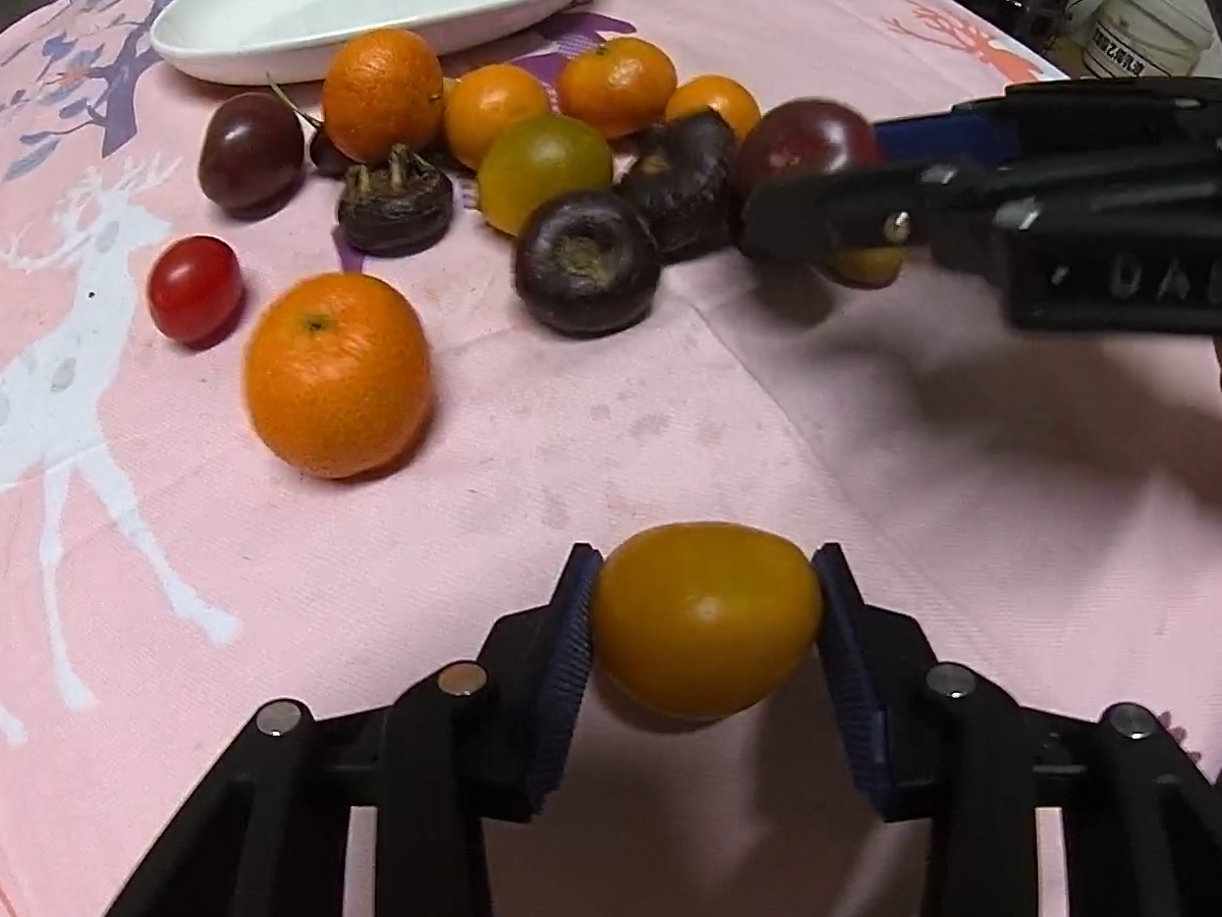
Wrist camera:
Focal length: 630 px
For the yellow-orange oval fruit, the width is 0.038 meters.
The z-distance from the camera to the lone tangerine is 0.106 meters.
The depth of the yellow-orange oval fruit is 0.092 meters.
